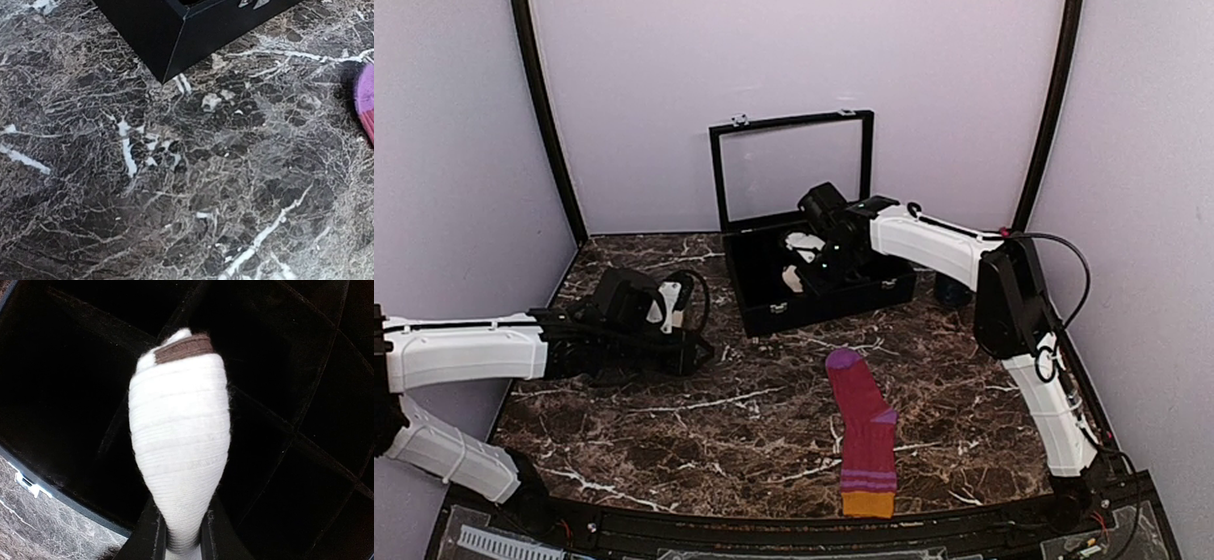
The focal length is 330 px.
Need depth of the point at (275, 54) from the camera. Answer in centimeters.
Approx. 27.1 cm
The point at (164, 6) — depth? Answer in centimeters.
Approx. 17.5 cm
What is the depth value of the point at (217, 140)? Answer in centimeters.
Approx. 23.3 cm
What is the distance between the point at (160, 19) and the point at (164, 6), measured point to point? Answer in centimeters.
Approx. 1.3 cm
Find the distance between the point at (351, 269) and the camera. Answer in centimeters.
Approx. 22.2 cm
